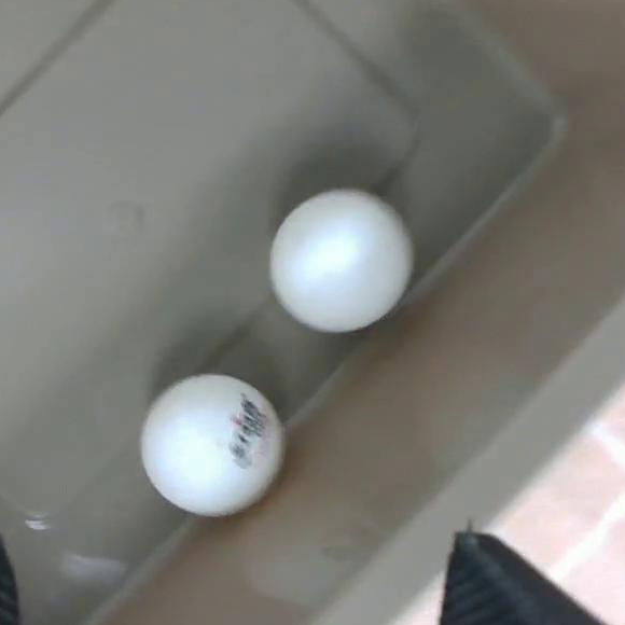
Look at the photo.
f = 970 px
gripper opening for the plain ball at x=341, y=261	4.0 cm
the printed ball at x=212, y=445 grasp width	4.0 cm
the printed ball at x=212, y=445 range from camera	26.3 cm
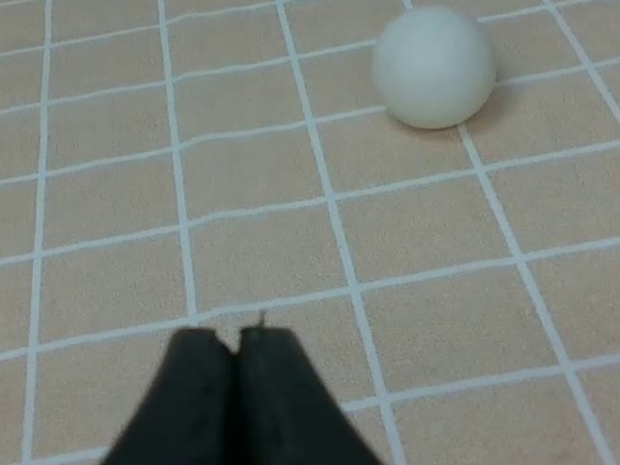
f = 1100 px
gripper opening for the ball	3.8 cm
the ball range from camera	34.2 cm
